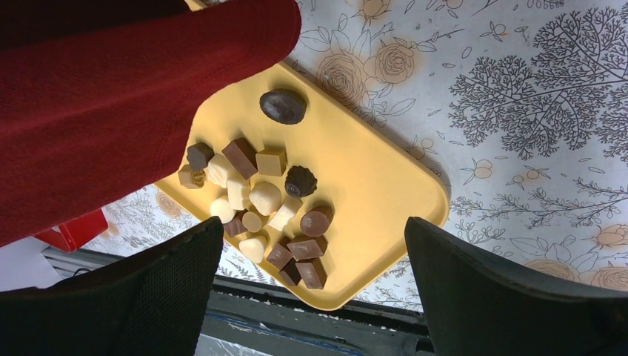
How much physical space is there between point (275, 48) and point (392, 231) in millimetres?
189

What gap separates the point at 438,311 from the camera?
0.11 meters

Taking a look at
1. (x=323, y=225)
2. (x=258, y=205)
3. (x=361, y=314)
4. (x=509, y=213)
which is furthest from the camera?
(x=361, y=314)

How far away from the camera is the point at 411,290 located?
12.24 inches

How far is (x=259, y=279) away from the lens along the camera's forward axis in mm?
409

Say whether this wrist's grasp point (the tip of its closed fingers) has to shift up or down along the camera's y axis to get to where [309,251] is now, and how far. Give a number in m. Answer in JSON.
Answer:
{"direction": "down", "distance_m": 0.050}

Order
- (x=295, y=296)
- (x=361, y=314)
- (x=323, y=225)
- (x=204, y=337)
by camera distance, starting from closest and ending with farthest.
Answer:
(x=323, y=225), (x=361, y=314), (x=295, y=296), (x=204, y=337)

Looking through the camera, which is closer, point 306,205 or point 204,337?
point 306,205

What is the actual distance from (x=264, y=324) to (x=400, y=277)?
9.62 inches

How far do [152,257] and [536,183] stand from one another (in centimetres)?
23.3

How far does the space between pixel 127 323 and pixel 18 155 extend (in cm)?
7.0

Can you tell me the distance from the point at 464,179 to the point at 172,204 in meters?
0.34

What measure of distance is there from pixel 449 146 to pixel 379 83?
67mm

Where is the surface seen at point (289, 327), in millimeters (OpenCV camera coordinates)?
(-38, 198, 435)

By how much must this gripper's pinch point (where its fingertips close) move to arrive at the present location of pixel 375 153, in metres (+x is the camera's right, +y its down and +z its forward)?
(0.047, -0.041, 0.101)

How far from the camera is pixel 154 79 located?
0.376ft

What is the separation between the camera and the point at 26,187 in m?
0.11

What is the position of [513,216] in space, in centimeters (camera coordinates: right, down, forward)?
(14.4, 2.5, 23.3)

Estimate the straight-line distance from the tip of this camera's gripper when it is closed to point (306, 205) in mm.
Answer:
157

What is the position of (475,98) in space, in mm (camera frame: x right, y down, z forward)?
(102, -54, 205)

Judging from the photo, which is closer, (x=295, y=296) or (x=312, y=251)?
(x=312, y=251)

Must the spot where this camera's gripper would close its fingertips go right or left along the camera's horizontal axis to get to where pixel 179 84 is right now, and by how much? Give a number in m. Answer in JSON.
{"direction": "left", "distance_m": 0.059}

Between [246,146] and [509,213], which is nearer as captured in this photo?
[509,213]

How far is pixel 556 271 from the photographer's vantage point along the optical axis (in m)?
0.24

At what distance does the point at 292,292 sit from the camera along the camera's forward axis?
0.36 metres

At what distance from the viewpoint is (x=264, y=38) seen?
14.1 cm

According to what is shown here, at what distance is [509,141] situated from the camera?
20.9 cm
